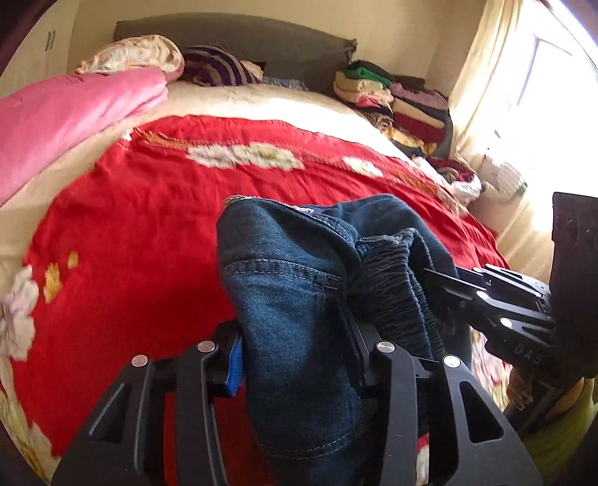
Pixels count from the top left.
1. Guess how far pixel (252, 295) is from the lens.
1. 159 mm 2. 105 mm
2
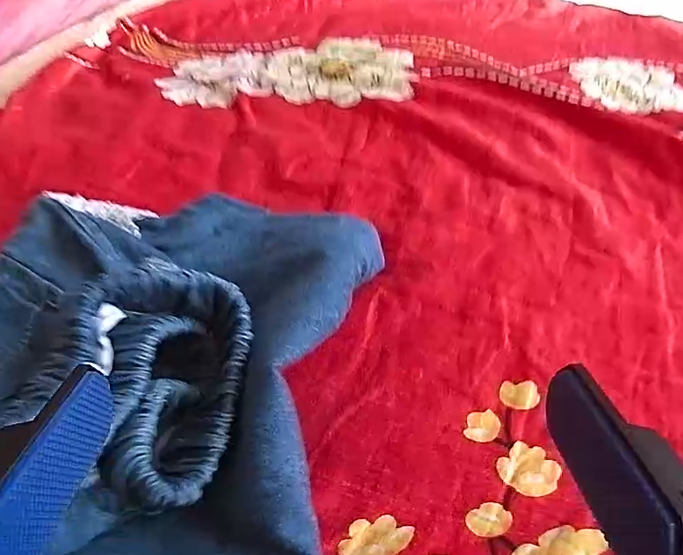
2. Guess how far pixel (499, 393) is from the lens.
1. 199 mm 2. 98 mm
1
